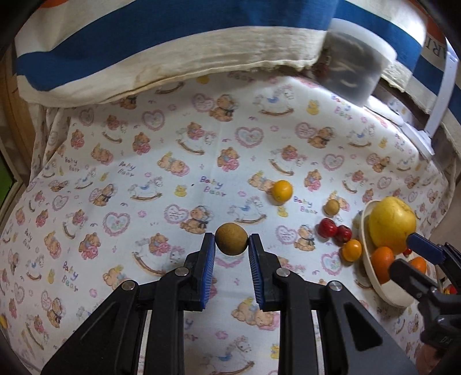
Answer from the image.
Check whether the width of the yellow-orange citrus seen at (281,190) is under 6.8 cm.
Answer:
yep
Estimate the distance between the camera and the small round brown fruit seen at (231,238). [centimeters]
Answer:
11.7 cm
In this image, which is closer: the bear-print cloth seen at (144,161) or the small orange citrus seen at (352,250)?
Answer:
the small orange citrus
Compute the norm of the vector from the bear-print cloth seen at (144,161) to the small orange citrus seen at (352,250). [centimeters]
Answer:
30.8 cm
